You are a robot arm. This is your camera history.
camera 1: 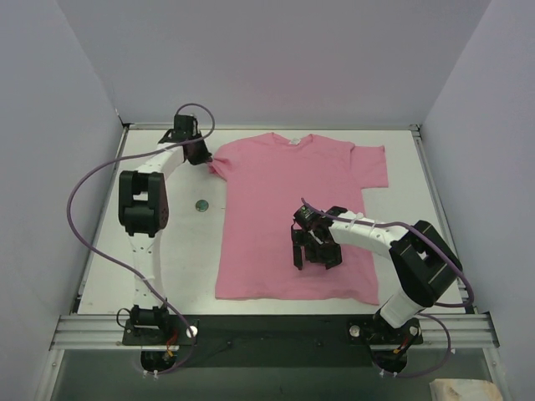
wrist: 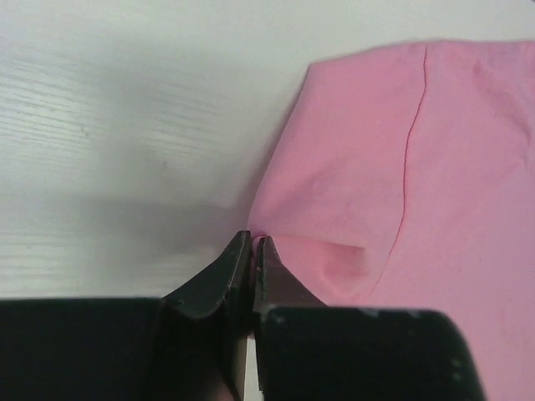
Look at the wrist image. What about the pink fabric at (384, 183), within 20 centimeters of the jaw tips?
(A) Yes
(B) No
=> A
